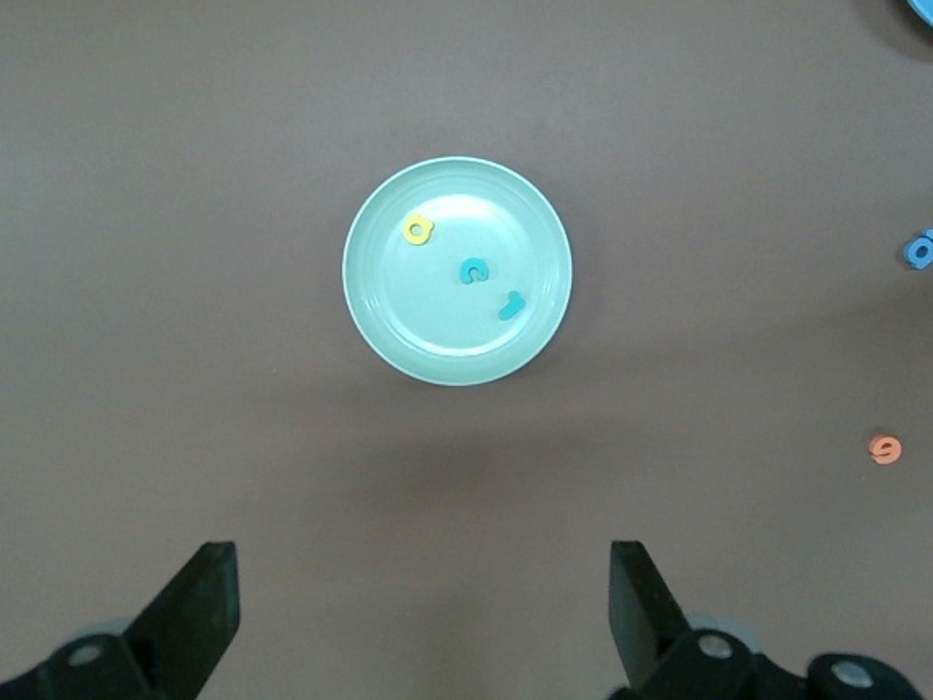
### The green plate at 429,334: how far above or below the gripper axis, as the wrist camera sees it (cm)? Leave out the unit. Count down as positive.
-1.1

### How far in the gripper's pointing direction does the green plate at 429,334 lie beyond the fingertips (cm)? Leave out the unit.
40.4

